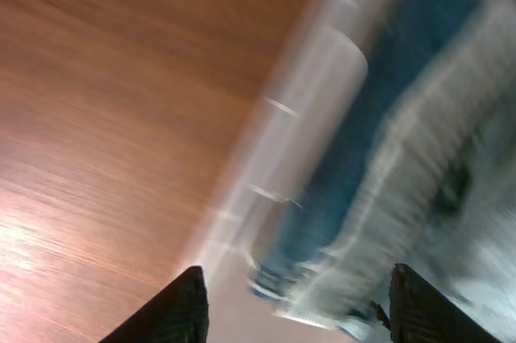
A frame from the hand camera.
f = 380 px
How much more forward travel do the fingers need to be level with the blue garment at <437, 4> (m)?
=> Approx. 0.224 meters.
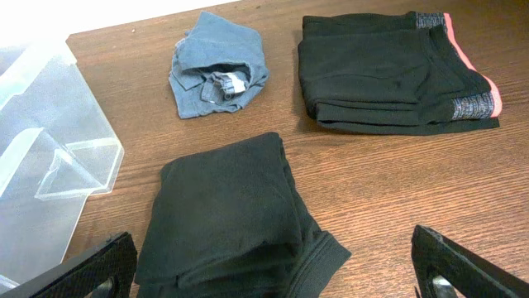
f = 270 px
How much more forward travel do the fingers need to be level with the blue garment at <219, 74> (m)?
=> Approx. 0.245 meters.
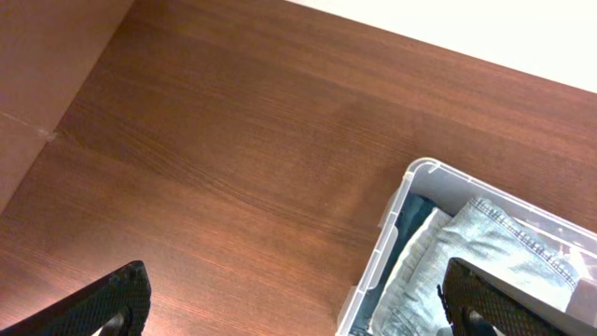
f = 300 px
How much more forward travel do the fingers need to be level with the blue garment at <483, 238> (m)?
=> Approx. 0.230 meters.
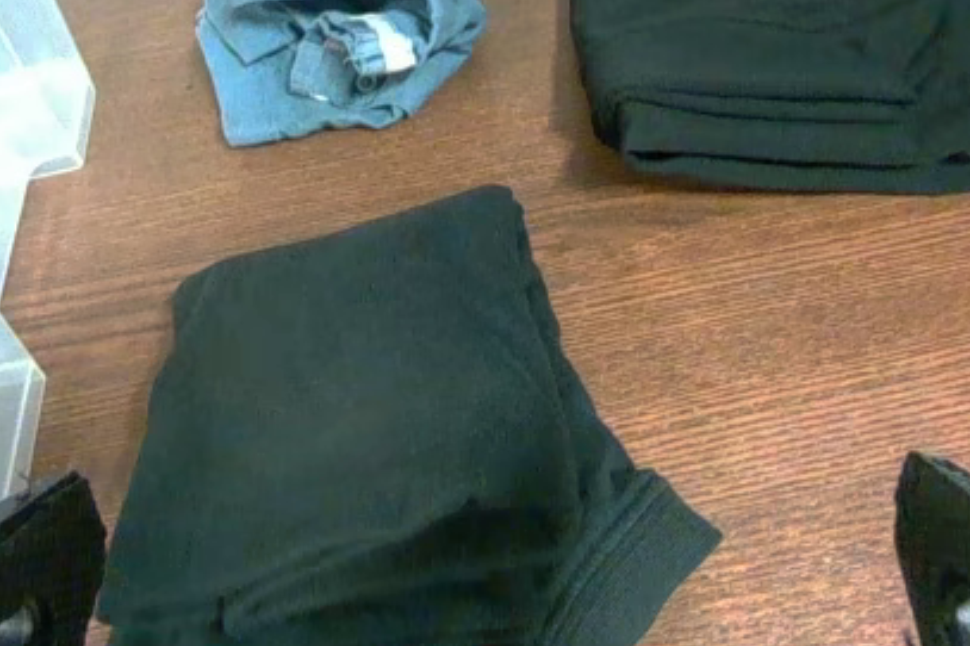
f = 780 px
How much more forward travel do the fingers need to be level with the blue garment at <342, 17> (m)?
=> Approx. 0.245 meters.
